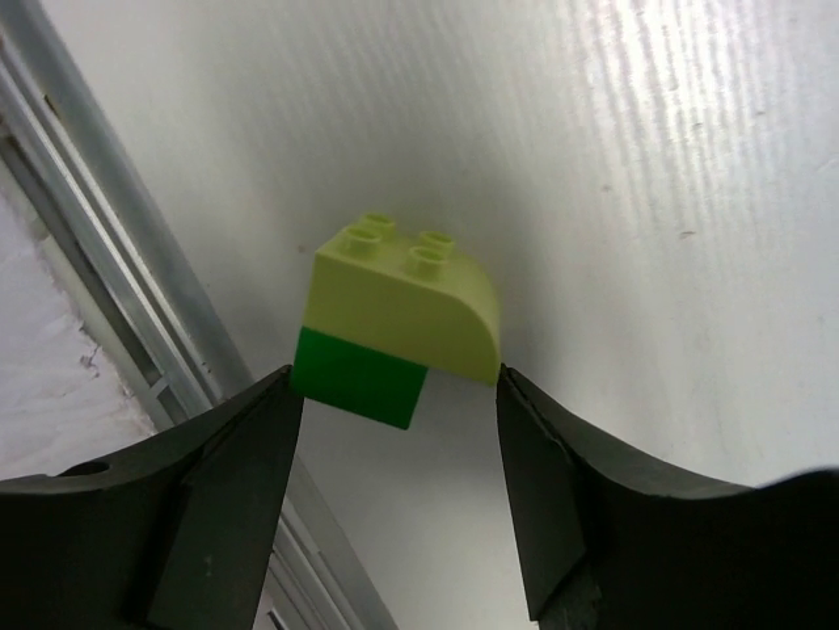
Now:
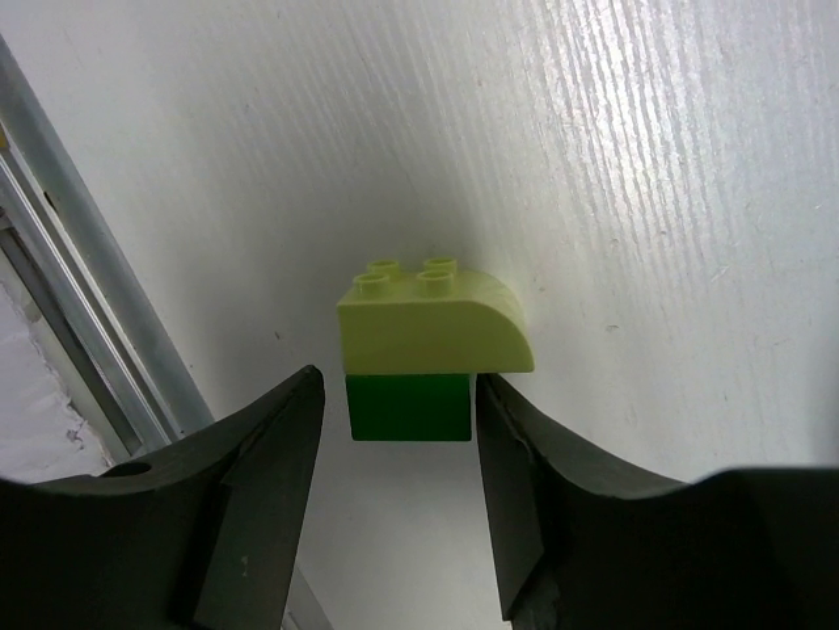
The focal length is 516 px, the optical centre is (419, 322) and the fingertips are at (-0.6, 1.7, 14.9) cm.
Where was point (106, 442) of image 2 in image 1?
[123, 370]
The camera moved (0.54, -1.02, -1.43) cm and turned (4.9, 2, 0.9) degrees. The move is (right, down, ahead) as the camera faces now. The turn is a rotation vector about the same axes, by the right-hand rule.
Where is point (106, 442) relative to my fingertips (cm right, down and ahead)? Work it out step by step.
Same point in image 1: (123, 370)
Lens distortion: small, but the point shifts too little to triangulate reliably
Depth ≈ 18.2 cm
Right of the camera ≈ -11.2 cm
Down from the camera ≈ 4.3 cm
From the fingertips = (right, down, depth) - fingertips = (-11.2, 4.3, 18.2) - (-0.6, 1.7, 14.9) = (-10.6, 2.6, 3.3) cm
Between the fingers? no
